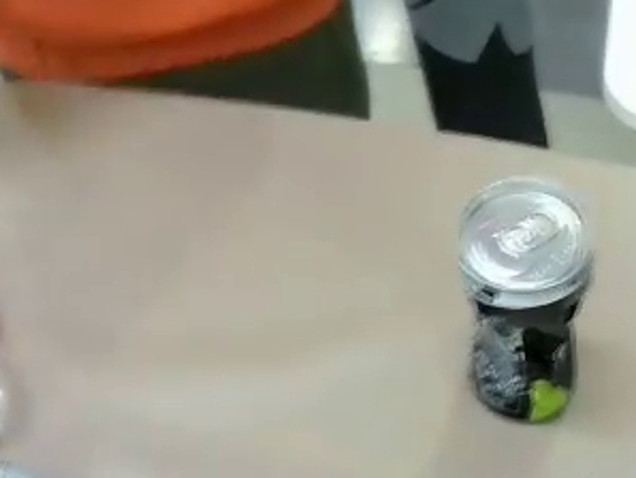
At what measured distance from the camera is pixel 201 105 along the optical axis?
56.9 cm

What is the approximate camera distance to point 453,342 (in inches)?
16.21

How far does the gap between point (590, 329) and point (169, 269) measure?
0.833 ft

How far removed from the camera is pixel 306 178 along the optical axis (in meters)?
0.504

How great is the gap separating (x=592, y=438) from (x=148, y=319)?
0.263 meters

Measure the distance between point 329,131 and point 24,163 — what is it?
23.6 cm

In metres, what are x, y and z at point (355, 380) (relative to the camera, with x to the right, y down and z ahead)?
(0.020, 0.076, 0.407)

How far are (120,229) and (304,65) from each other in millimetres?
257

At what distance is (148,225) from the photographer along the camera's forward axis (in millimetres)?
501

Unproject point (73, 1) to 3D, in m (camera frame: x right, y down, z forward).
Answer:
(-0.193, -0.191, 0.574)

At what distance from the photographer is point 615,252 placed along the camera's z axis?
0.432m

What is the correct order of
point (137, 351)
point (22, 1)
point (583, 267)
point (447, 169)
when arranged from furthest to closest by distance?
point (22, 1), point (447, 169), point (137, 351), point (583, 267)

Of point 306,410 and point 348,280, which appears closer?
point 306,410

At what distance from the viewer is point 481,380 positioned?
377 millimetres

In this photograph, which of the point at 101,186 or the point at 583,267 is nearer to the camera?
the point at 583,267

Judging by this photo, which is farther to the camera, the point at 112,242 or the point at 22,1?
the point at 22,1

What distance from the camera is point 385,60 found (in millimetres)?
1869

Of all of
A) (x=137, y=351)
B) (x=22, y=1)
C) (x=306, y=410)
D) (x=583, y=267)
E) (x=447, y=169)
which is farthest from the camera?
(x=22, y=1)

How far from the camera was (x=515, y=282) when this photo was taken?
278 millimetres

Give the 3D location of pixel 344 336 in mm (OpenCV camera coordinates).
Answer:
(15, 54, 425)

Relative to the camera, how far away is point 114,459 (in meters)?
0.399

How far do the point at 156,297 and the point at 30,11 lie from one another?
0.940ft

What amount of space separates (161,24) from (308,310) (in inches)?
11.08
